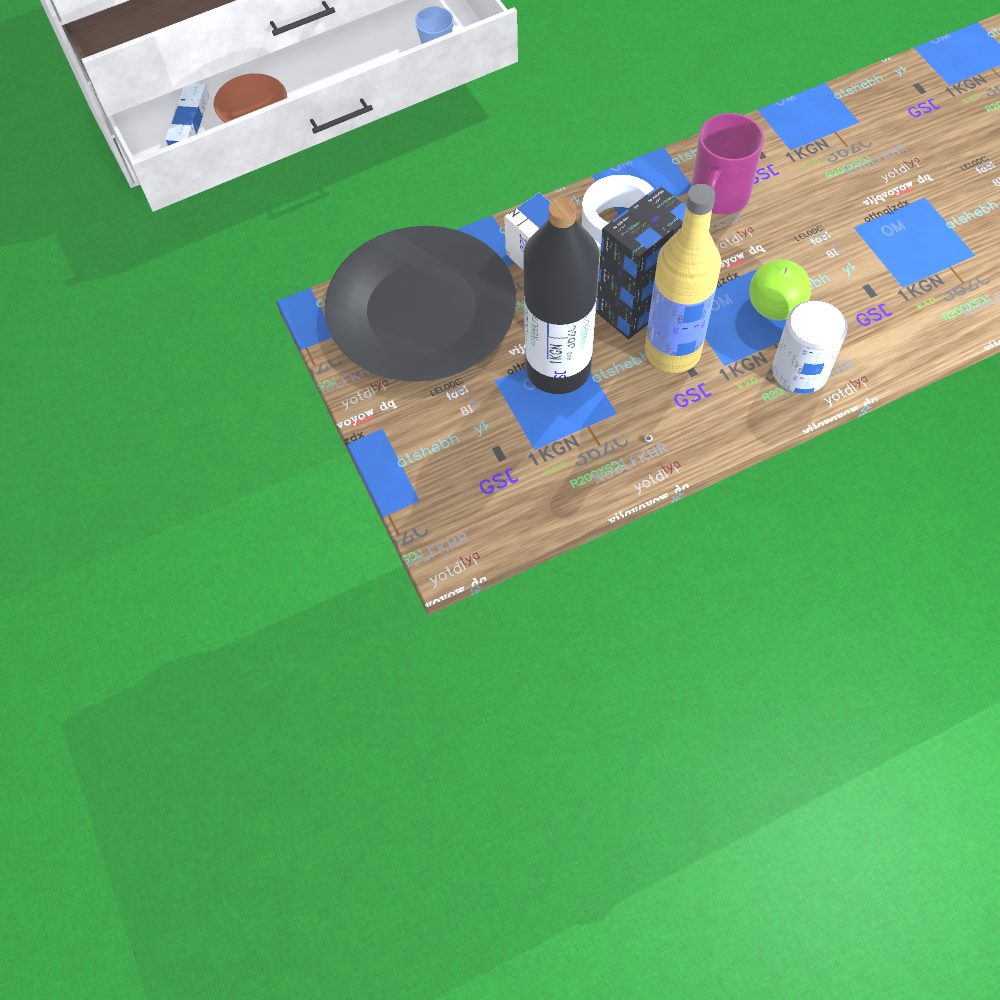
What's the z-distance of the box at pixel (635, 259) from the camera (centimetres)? 139 centimetres
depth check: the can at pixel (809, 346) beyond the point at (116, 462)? no
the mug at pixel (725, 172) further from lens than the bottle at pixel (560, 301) yes
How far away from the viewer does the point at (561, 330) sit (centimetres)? 137 centimetres
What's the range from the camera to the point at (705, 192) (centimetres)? 126 centimetres
